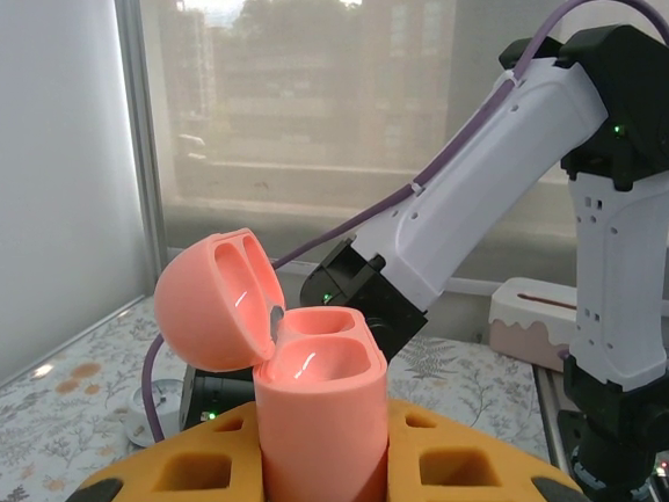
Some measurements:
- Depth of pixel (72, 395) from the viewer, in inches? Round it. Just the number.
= 24
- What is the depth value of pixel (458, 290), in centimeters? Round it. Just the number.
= 85
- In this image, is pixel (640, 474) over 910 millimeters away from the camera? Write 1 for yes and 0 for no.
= 0
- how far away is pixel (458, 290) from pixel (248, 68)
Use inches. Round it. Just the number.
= 22
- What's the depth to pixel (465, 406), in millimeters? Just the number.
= 599
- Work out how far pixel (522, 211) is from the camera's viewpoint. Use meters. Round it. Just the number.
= 0.79
